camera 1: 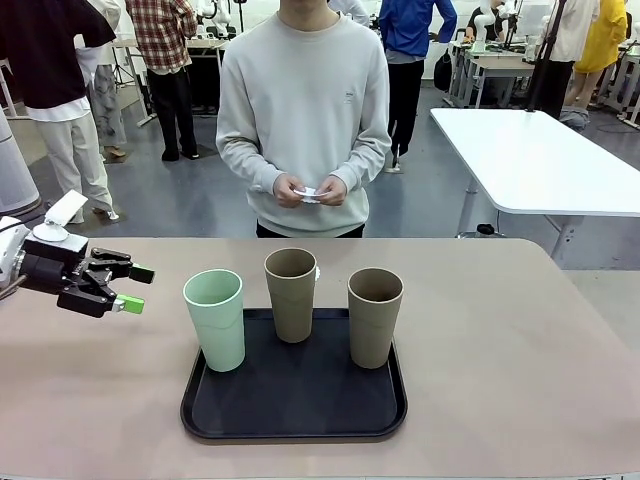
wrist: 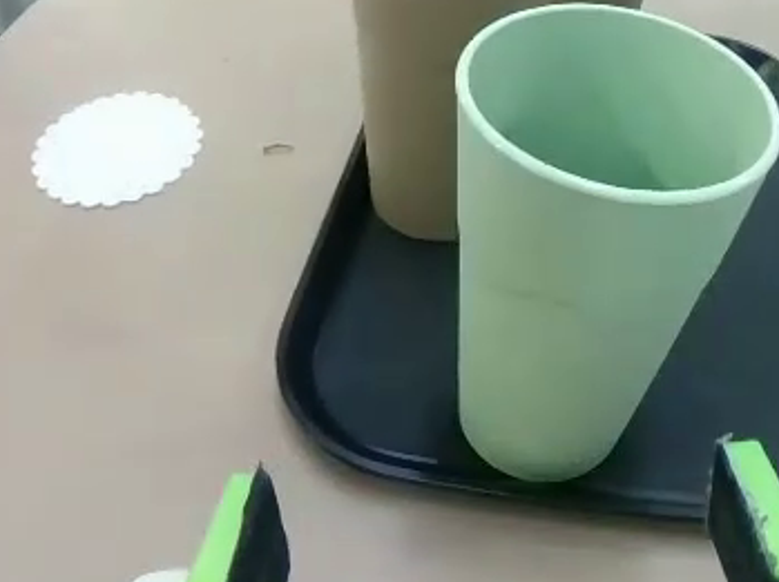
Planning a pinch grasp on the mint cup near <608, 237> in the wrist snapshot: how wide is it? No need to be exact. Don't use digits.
Seven centimetres
